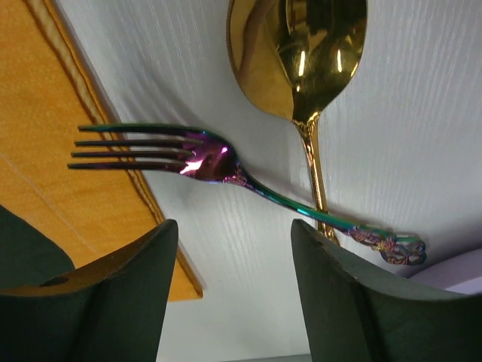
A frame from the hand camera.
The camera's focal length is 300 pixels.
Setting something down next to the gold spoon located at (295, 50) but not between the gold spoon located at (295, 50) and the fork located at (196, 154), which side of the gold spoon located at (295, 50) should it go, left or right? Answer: Right
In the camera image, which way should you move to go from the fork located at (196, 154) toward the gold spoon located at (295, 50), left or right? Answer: Right
